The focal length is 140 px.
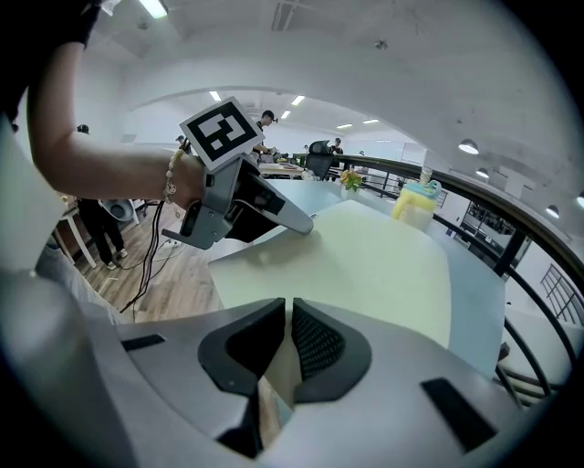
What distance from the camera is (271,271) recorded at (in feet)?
0.470

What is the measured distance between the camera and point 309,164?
1.540 m

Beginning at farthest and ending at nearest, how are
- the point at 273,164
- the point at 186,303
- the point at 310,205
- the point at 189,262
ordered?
1. the point at 273,164
2. the point at 189,262
3. the point at 186,303
4. the point at 310,205

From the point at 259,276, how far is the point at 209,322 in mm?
79

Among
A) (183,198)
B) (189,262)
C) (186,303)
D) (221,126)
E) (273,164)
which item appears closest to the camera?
(221,126)

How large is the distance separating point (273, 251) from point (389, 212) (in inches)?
25.25

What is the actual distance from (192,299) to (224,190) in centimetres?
115.8

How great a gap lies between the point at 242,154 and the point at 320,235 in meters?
0.136

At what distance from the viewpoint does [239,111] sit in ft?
0.344

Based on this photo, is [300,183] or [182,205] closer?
[182,205]

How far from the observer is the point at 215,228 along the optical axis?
14.2 centimetres

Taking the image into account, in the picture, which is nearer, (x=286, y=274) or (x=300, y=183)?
(x=286, y=274)

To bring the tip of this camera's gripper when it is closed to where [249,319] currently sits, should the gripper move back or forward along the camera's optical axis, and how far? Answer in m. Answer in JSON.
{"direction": "back", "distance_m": 0.037}

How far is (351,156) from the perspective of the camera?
116.7 cm

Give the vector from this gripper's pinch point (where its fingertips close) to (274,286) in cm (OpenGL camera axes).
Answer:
(-1.1, -0.2, -2.7)

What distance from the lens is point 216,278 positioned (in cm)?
13.4

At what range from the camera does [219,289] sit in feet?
0.414

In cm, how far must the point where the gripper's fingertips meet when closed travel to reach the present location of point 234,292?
5.5

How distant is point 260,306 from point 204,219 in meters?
0.106

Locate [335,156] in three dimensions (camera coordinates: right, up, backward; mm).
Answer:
(473, 820, -1353)

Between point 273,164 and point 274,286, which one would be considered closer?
point 274,286

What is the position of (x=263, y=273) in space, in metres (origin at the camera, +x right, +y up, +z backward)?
(-0.031, -0.044, -0.142)

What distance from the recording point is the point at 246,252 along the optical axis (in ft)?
0.515

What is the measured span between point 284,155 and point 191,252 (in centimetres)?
326.3

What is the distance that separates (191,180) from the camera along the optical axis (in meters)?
0.125

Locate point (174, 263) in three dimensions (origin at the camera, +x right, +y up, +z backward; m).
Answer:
(-1.170, -0.315, -1.114)

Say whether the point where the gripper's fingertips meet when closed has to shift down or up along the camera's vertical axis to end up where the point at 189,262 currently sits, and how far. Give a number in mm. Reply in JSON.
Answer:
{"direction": "down", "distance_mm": 251}
